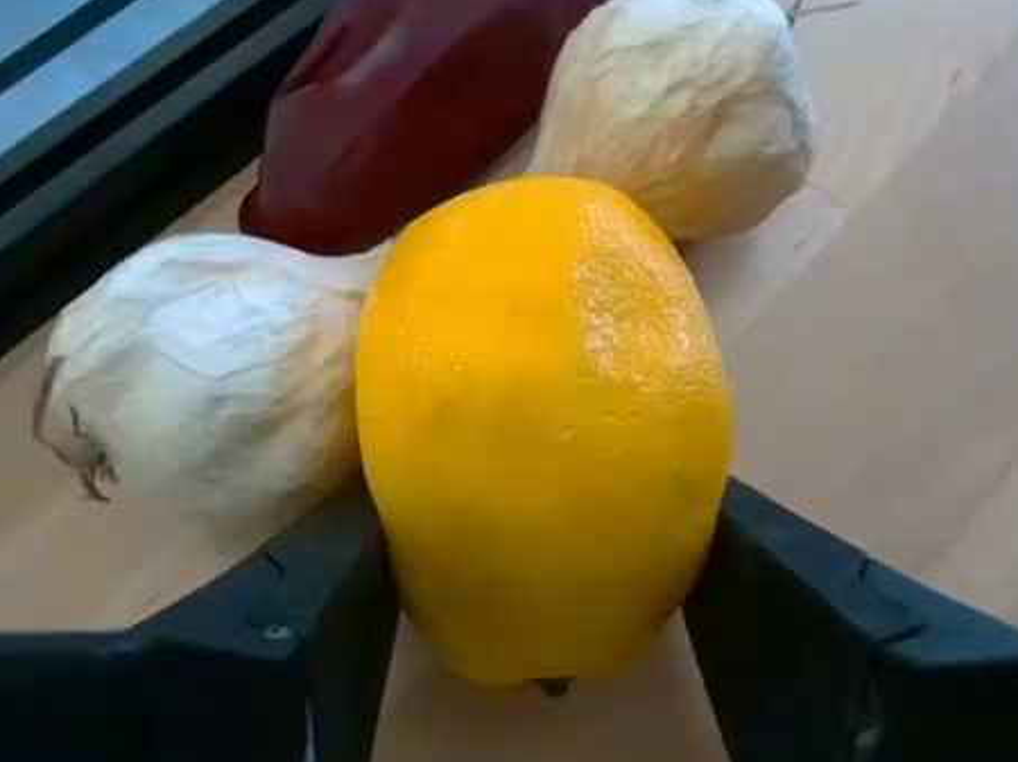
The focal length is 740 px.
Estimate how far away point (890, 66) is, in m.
0.154
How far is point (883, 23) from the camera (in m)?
0.159
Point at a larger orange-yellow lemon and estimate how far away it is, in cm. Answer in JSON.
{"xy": [546, 433], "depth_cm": 7.8}
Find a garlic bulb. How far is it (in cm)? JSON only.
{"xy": [677, 109], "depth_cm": 10.8}
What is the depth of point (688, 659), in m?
0.112
